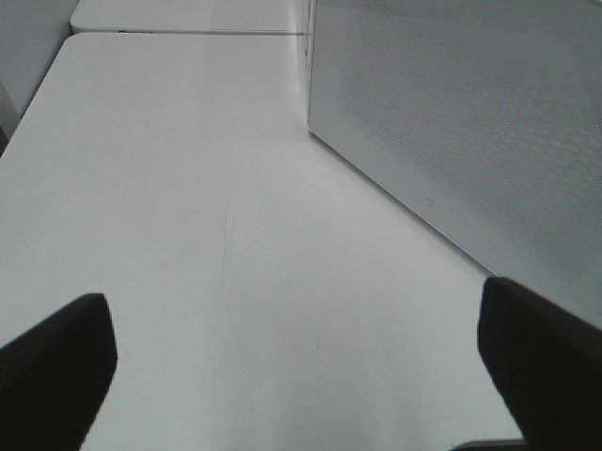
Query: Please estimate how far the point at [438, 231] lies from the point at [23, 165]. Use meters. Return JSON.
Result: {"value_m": 0.446}
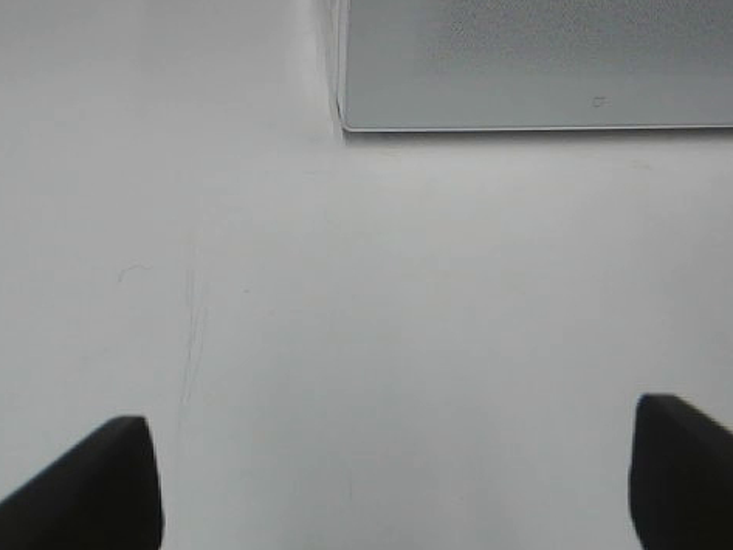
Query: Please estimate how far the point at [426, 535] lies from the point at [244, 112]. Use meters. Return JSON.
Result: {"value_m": 0.332}
